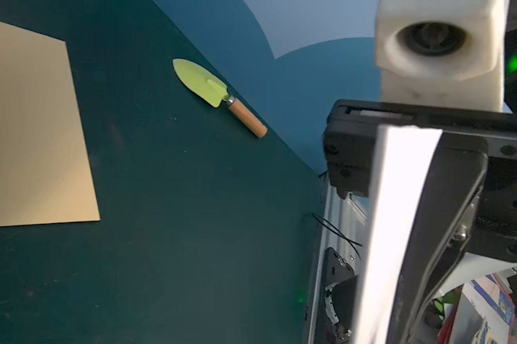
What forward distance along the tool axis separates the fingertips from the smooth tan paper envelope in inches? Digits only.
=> 8.5
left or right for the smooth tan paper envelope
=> left
